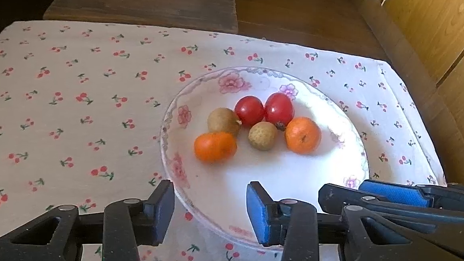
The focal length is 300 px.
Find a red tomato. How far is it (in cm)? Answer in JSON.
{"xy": [249, 109], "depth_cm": 27.3}
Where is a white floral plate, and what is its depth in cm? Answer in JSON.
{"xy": [212, 192], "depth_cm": 23.4}
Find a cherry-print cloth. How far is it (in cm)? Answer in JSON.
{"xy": [56, 116], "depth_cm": 26.1}
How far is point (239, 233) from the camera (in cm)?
19.6
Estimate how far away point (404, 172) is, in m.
0.29
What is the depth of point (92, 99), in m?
0.28
